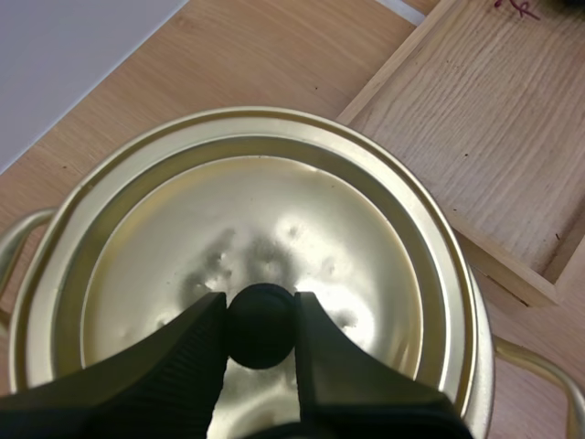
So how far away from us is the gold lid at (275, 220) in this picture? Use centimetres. 14.8 centimetres
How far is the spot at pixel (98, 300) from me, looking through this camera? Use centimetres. 13.8 centimetres
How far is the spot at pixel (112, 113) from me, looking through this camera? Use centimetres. 23.4 centimetres
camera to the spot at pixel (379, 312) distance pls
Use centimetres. 14.1 centimetres
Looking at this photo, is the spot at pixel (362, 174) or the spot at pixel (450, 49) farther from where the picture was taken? the spot at pixel (450, 49)
